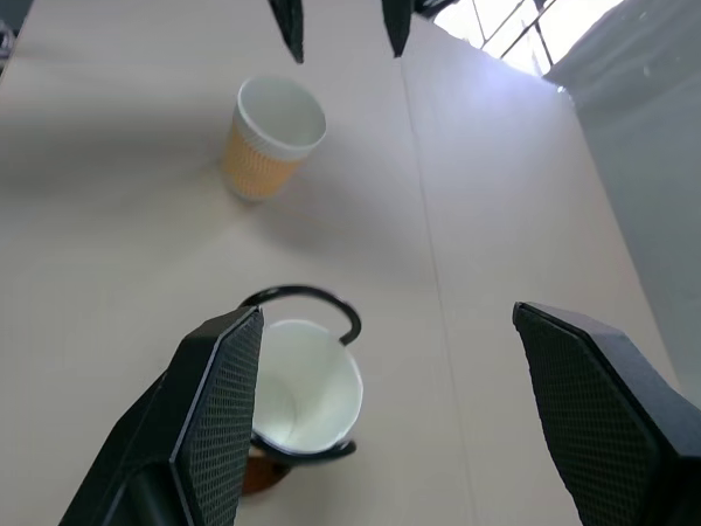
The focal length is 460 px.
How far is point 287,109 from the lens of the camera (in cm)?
37.9

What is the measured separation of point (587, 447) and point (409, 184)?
456 mm

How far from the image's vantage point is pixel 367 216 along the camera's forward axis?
1.505 ft

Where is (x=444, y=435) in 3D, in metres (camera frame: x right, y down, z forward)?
(0.082, 0.149, 0.398)

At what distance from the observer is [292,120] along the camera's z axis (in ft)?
1.25

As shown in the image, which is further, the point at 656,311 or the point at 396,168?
the point at 656,311

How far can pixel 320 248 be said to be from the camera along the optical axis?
413mm

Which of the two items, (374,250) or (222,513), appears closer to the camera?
(222,513)

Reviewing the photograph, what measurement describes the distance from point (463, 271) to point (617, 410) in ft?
1.44

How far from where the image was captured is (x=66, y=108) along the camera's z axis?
0.35 metres

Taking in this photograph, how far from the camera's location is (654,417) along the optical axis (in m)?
0.06

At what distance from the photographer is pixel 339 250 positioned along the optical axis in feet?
1.39

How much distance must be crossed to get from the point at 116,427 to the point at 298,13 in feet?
0.88

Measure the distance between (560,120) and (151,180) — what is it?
74.0cm

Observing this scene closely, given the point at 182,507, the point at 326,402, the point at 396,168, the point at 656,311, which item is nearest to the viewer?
the point at 182,507

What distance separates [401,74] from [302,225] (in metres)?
0.31

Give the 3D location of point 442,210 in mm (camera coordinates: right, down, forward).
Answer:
(104, -59, 524)

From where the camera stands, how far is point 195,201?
14.60 inches

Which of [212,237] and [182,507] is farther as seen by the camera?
[212,237]

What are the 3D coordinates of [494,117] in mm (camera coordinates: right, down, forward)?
(218, -220, 695)

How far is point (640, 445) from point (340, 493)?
0.30 metres

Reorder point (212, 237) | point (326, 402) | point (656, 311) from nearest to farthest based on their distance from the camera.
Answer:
1. point (326, 402)
2. point (212, 237)
3. point (656, 311)

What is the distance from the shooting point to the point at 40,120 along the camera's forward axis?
33.5 cm
